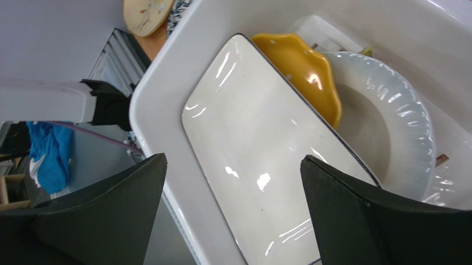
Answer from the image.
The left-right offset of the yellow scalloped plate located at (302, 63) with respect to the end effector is 8 cm to the right.
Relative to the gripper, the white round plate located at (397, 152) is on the right.
